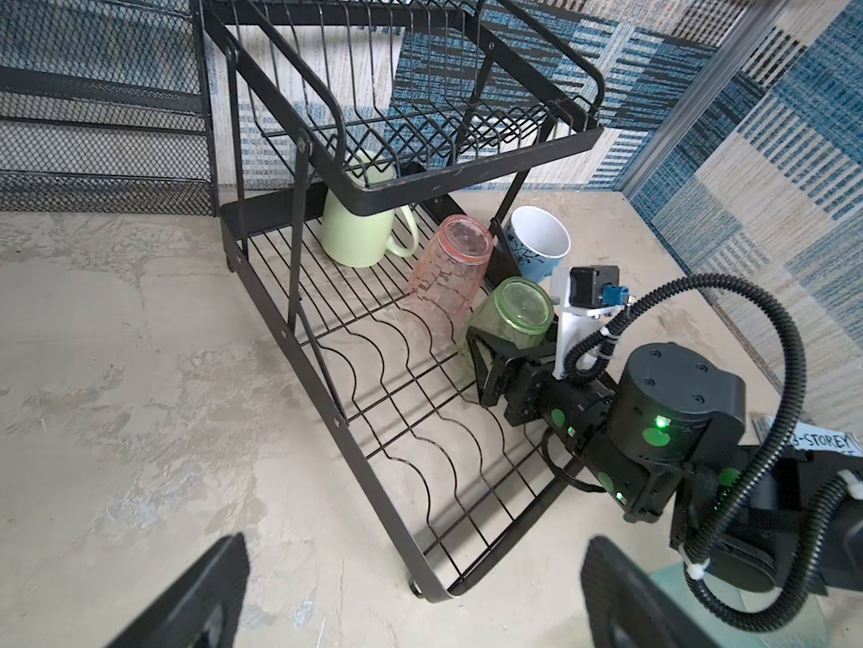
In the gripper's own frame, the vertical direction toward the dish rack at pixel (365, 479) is down.
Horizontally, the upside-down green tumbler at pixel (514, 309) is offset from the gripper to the right.
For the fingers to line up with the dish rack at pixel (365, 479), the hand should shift 4 centimetres left.
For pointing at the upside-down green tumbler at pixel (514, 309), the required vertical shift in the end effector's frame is down.
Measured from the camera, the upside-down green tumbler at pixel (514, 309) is 40 centimetres away.
